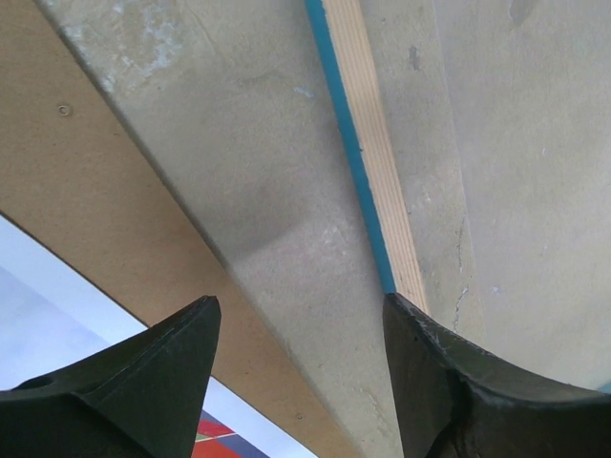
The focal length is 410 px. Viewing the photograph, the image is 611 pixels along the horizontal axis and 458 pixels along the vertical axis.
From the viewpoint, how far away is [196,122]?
0.17 meters

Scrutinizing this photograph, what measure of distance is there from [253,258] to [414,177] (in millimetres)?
87

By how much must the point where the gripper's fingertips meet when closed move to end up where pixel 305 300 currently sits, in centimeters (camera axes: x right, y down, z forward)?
(0.2, 0.9, 5.6)

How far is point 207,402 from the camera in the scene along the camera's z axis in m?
0.20

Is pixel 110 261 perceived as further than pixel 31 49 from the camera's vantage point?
Yes

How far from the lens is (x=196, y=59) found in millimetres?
162

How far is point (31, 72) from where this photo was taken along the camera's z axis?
0.15 m

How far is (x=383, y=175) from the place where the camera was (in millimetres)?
174

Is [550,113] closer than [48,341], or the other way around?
[48,341]

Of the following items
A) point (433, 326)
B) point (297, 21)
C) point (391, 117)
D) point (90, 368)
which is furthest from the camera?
point (391, 117)

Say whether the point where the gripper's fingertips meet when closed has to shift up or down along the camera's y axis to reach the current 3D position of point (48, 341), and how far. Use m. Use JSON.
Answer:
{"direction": "down", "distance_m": 0.021}

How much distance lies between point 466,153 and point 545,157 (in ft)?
0.16

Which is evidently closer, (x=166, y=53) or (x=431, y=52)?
(x=166, y=53)

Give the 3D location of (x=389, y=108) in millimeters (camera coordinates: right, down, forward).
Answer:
(38, -55, 186)

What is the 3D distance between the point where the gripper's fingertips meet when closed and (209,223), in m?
0.06

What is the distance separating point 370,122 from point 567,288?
17.7 cm

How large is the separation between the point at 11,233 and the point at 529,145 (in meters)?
0.24

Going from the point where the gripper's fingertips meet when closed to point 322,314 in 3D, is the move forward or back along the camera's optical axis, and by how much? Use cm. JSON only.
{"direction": "forward", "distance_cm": 6.0}

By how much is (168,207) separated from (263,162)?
0.04 metres

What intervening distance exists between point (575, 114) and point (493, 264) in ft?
0.30

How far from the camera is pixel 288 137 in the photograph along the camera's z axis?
0.18 metres

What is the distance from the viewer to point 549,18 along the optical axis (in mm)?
191

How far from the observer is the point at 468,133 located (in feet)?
0.65

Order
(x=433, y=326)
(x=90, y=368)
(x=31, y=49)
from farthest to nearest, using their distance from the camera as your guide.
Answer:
(x=31, y=49) → (x=433, y=326) → (x=90, y=368)

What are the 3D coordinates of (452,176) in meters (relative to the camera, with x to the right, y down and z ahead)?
(0.074, -0.026, 0.204)

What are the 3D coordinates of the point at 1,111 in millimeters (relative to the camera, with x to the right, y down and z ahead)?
(-108, -42, 149)

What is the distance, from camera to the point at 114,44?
0.15 m
